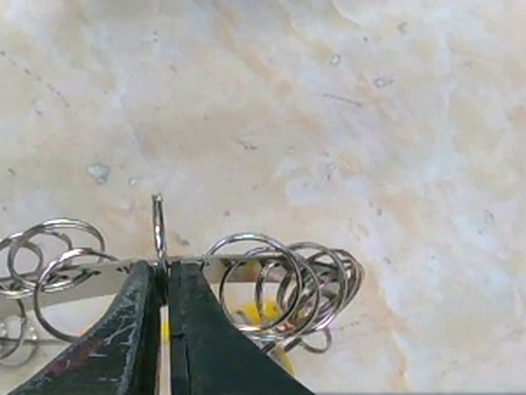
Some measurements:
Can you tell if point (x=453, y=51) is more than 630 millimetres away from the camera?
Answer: nope
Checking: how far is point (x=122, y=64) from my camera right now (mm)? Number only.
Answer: 293
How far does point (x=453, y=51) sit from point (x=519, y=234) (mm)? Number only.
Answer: 98
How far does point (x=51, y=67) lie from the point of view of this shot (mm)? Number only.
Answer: 282
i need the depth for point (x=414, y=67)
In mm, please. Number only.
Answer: 346
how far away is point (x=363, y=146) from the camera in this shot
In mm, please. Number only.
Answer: 317
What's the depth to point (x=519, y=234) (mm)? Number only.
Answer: 326
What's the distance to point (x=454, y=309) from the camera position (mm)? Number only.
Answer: 299
